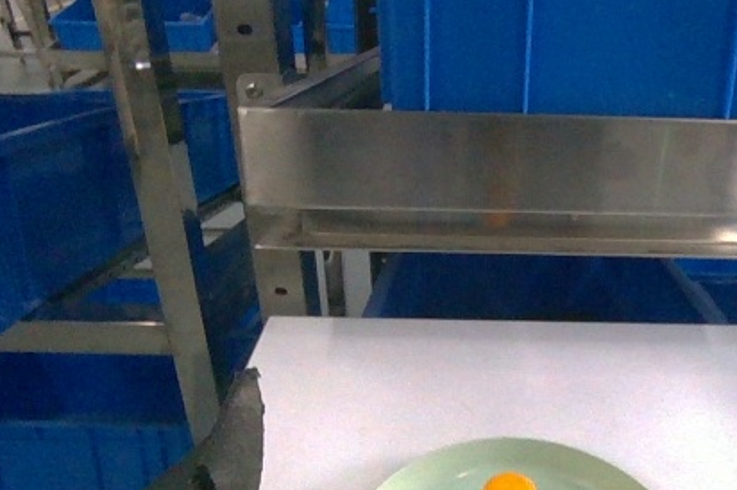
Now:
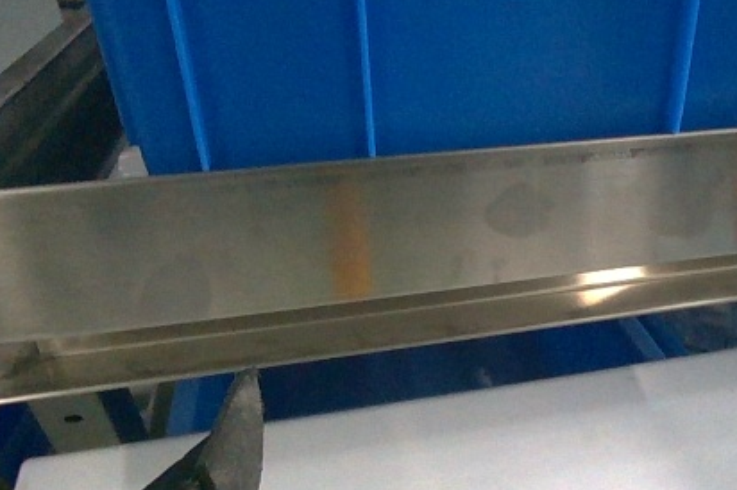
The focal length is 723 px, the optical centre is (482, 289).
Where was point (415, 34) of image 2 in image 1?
[560, 40]
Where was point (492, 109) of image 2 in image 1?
[604, 92]
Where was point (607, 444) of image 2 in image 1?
[672, 363]
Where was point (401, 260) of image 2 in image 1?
[535, 186]
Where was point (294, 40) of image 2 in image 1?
[489, 37]
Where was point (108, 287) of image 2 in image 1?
[357, 178]
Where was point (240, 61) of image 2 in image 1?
[457, 48]
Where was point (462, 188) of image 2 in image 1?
[579, 140]
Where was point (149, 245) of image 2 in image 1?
[386, 154]
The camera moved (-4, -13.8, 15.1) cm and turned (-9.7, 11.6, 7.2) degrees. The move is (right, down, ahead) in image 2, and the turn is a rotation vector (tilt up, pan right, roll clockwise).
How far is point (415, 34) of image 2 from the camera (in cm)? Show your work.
In image 1: (560, 40)
Lens distortion: small
With the camera's turn undone = (560, 40) rotated by (9.7, -11.6, -7.2) degrees = (371, -107)
Shift in y = -107 - 34 = -141 px
Pixels from centre = -107 - 289 = -396 px
Depth = (focal length · move down - pixels from centre · move ahead) / shift = (723 · (-13.8) - (-396) · 15.1) / (-141) = (-9977.4 - (-5979.6)) / (-141) = -3997.8 / (-141) = 28.4 cm
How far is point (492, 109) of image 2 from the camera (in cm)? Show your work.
In image 1: (604, 92)
Lens distortion: small
With the camera's turn undone = (604, 92) rotated by (9.7, -11.6, -7.2) degrees = (425, -50)
Shift in y = -50 - 109 = -159 px
Pixels from centre = -50 - 289 = -339 px
Depth = (focal length · move down - pixels from centre · move ahead) / shift = (723 · (-13.8) - (-339) · 15.1) / (-159) = (-9977.4 - (-5118.9)) / (-159) = -4858.5 / (-159) = 30.6 cm
